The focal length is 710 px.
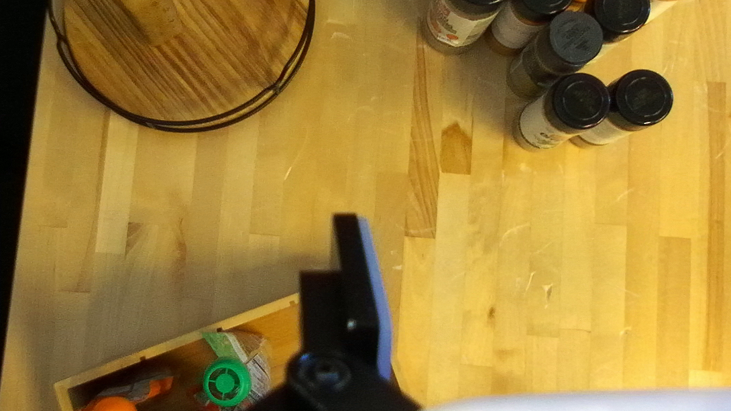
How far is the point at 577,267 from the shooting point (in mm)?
662

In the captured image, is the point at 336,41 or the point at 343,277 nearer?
the point at 343,277

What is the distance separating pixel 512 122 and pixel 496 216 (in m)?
0.088

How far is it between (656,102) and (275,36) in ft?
1.039

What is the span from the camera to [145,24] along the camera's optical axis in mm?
567

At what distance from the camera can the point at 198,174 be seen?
0.640m

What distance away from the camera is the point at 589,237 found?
26.22 inches

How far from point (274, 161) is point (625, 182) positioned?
1.045 feet

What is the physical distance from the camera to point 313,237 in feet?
2.115

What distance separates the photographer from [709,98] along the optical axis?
2.255 ft

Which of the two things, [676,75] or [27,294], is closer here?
[27,294]

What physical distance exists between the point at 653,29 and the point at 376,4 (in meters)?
0.256

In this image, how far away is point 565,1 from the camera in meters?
0.571

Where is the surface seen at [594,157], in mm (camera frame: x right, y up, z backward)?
(205, 44, -673)

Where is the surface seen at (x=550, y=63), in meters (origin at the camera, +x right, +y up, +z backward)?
(0.144, 0.112, -0.576)

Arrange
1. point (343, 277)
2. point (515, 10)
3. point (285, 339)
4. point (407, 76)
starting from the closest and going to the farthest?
point (343, 277) < point (515, 10) < point (285, 339) < point (407, 76)

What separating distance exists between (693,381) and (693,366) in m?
0.013

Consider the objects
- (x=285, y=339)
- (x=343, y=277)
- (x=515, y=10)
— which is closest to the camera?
(x=343, y=277)

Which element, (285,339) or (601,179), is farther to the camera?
(601,179)

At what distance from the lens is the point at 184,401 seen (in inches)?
22.86

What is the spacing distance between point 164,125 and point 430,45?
25.7 centimetres

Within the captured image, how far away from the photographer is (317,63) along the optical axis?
65.9 cm

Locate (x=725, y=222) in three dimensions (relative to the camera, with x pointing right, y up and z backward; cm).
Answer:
(31.7, -1.5, -67.7)
